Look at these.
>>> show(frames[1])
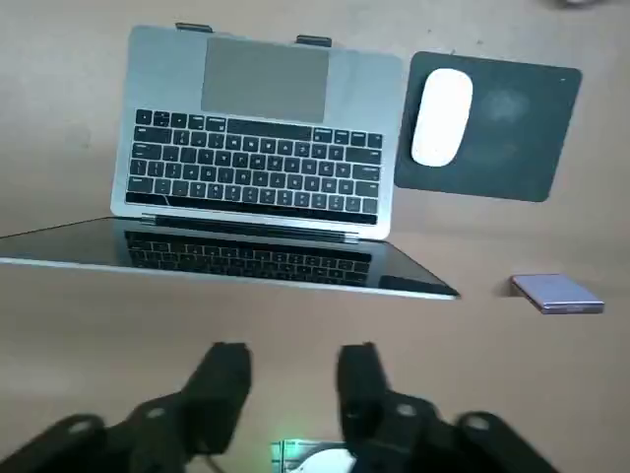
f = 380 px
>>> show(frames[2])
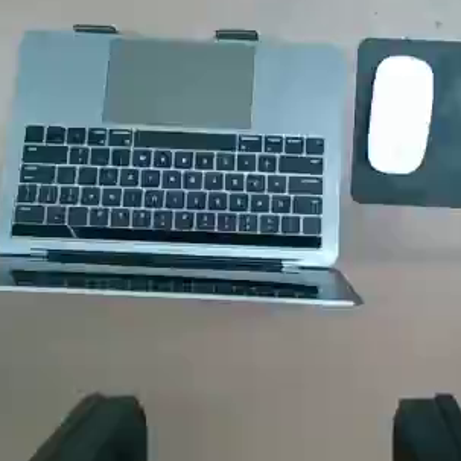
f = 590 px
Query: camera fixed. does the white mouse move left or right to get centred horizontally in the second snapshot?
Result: left
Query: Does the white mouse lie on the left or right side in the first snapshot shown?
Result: right
